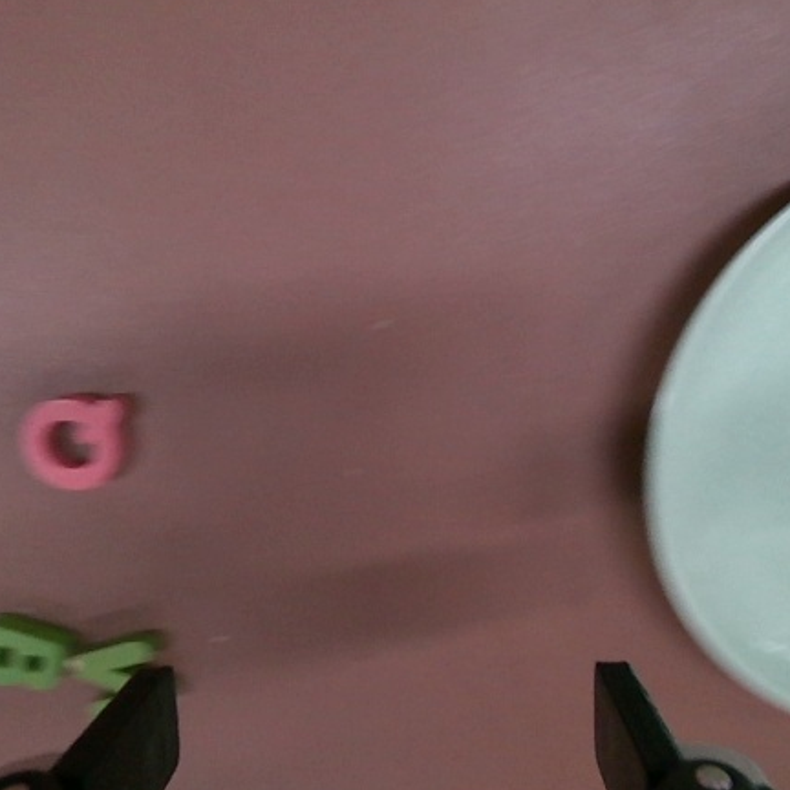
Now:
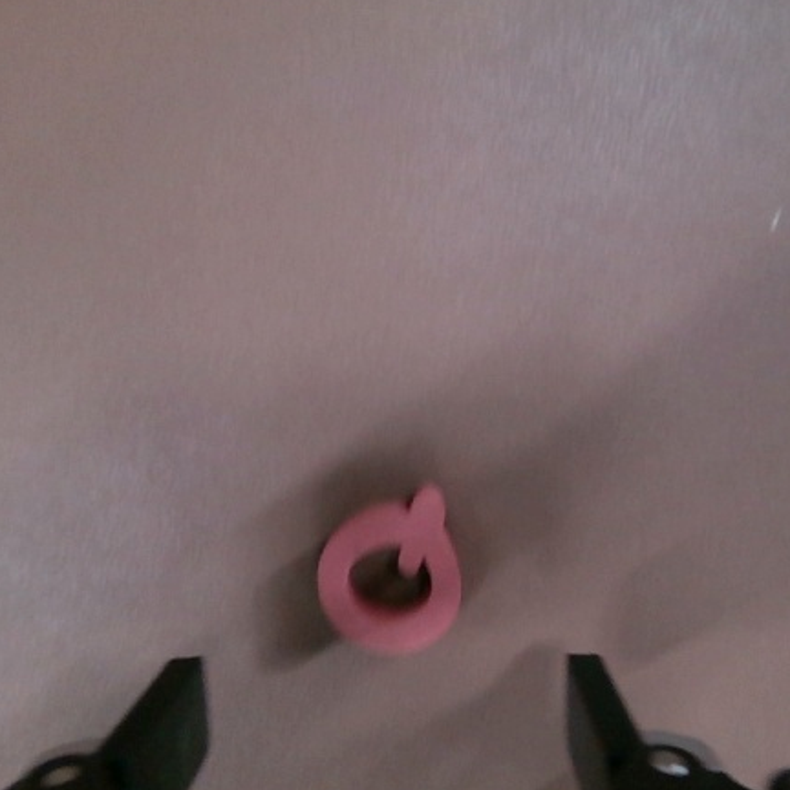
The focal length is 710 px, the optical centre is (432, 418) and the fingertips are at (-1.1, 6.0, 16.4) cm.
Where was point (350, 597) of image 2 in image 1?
[36, 446]
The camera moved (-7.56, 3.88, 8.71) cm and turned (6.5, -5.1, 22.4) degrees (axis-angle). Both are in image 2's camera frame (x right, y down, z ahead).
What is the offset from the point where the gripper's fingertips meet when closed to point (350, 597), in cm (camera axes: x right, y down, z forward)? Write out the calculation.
In image 1: (36, 446)
Lens distortion: small
Without the rotation = (36, 446) rotated by (-6.5, 5.1, -22.4) degrees = (160, 657)
Parallax in x = 160 − 350 = -190 px
Pixels from centre = 160 − 432 = -272 px
Depth = (focal length × move right − pixels from centre × move ahead) / parallax = (710 × (-7.56) − (-272) × 8.71) / (-190) = (-5367.6 − (-2369.12)) / (-190) = -2998.48 / (-190) = 15.8 cm
Right of the camera = (x − centre x) × depth / focal length = (350 − 432) × 15.8 / 710 = -1.8 cm
Down from the camera = (y − centre y) × depth / focal length = (597 − 418) × 15.8 / 710 = 4.0 cm
Offset = (right, down, depth) − fingertips = (-1.8, 4.0, 15.8) − (-1.1, 6.0, 16.4) = (-0.7, -2.0, -0.6) cm
Is that point where the fingertips would close? no
